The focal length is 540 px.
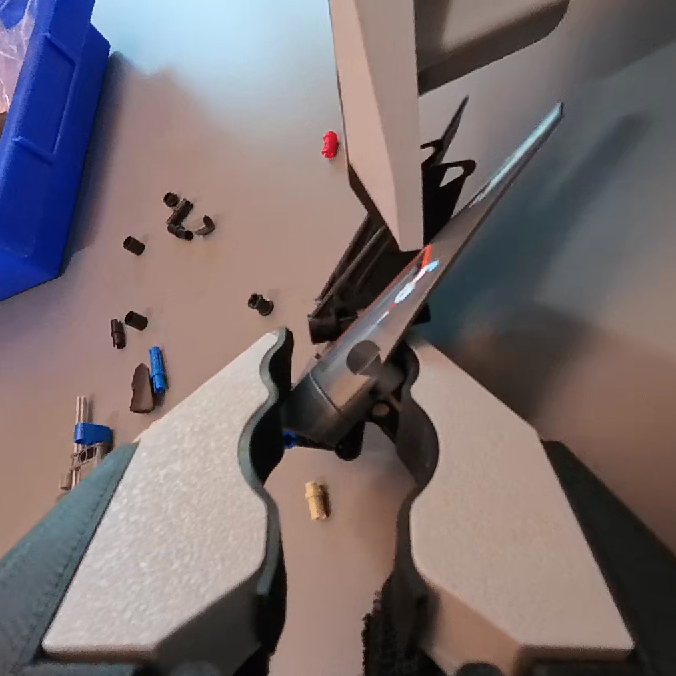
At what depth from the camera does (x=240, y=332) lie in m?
0.23

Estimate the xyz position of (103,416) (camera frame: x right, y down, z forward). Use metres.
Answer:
(-0.113, 0.040, 0.257)

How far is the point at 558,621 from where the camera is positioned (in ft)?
0.20

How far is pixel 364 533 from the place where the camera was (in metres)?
0.16

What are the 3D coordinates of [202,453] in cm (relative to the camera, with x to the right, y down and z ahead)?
(-2.3, 2.0, 8.9)

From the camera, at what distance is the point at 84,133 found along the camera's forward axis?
1.179 feet

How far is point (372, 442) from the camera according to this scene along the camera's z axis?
6.79 inches

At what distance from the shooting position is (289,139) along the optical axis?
25.6 cm

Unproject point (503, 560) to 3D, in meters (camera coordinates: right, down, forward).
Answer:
(0.022, 0.031, 0.069)

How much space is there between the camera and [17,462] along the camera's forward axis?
0.28 metres

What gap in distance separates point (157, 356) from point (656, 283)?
7.69 inches

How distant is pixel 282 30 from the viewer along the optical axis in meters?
0.29

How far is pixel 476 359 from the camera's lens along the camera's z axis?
0.16m
